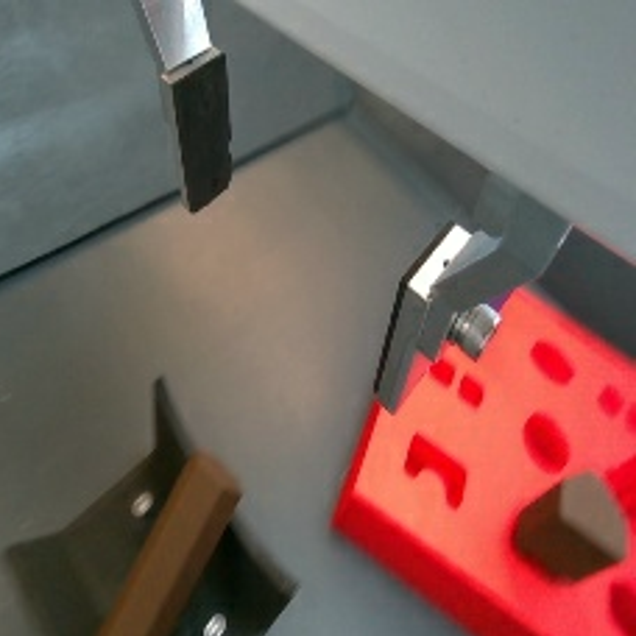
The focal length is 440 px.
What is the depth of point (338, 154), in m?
0.526
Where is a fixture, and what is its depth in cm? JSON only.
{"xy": [79, 573], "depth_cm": 26.5}
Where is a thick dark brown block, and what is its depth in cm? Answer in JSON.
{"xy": [578, 525], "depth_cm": 24.4}
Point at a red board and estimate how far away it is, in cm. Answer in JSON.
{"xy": [478, 503], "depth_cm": 29.5}
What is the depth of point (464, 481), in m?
0.303
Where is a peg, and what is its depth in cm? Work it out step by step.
Location: (163, 581)
Endpoints: (135, 564), (190, 592)
Size in the image = sqrt((190 - 135)^2 + (592 - 564)^2) = 62 px
Physical size ≈ 3.1 cm
Depth = focal length * physical size / size in the image = 440 * 3.1 / 62 = 22.0 cm
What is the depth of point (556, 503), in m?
0.253
